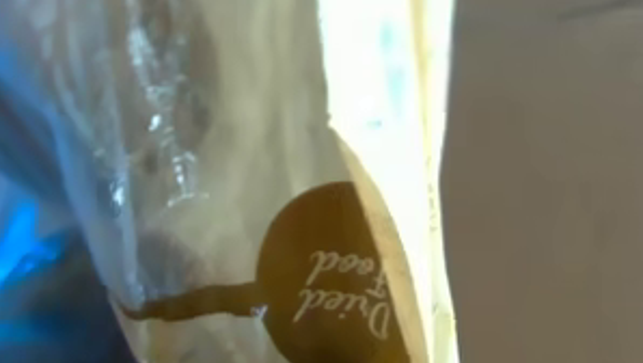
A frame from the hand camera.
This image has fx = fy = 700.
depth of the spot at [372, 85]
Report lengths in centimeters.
9.5 cm.
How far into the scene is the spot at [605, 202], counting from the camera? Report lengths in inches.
10.7 in.
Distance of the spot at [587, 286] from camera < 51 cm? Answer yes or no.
Yes.
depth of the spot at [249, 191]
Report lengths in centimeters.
10.4 cm.
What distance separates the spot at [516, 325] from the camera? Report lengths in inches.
12.8 in.
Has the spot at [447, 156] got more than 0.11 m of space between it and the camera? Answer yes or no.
Yes.
